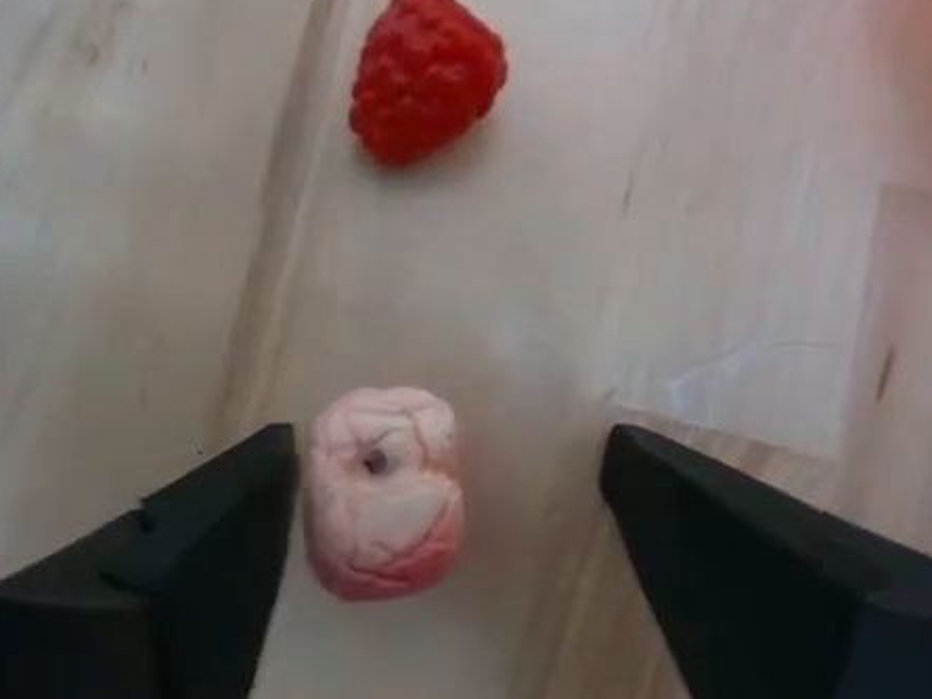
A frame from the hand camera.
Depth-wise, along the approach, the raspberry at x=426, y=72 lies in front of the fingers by 19 millimeters.
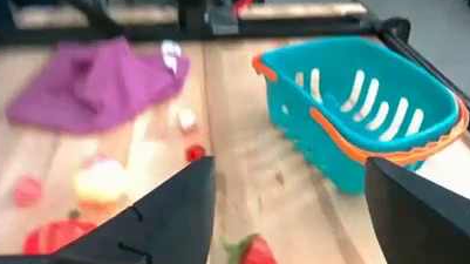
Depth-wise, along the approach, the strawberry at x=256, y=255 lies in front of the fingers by 161 millimeters.
